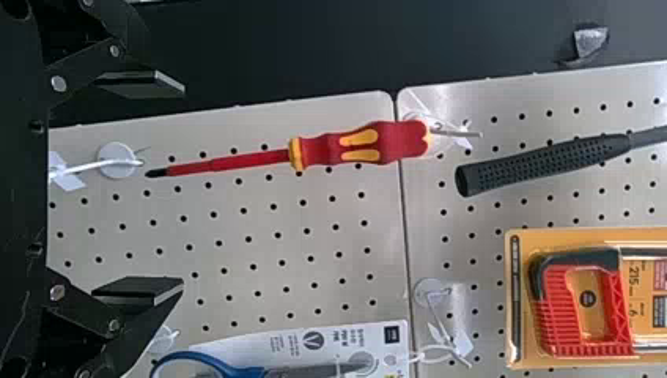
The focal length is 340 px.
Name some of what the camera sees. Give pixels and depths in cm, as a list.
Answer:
- metal hook [472,136]: 23.8 cm
- black rubbery grip [543,161]: 26.1 cm

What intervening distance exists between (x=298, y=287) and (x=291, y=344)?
0.281 ft

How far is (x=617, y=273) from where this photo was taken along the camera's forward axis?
10.98 inches

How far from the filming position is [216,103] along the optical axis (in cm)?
33.9

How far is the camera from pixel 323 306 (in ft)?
1.163

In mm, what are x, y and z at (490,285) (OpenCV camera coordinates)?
(169, 106, 367)

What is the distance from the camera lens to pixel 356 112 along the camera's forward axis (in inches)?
12.85

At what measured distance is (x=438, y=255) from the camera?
35.6cm

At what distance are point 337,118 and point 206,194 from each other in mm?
144

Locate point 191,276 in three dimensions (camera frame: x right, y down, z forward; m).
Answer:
(-0.142, 0.088, 0.337)

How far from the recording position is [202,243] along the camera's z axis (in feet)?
1.091

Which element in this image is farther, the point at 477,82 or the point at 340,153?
the point at 477,82

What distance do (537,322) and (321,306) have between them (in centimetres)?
19.7

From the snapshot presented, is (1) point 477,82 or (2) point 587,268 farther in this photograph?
(1) point 477,82

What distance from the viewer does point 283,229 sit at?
0.338 m

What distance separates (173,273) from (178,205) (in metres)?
0.069

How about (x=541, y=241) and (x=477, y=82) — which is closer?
(x=541, y=241)

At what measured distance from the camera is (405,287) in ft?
1.181
